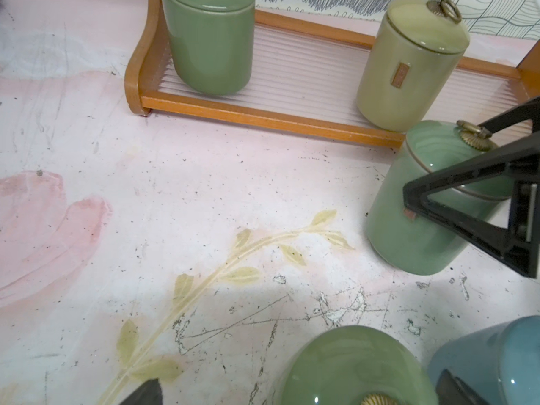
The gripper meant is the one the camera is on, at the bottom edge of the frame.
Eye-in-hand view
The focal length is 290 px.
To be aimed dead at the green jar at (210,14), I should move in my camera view up.
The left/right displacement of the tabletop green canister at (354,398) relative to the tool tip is 2.1 cm to the right.
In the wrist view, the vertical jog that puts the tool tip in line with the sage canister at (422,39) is 11.6 cm up.
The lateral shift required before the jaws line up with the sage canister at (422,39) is 9.9 cm to the right.
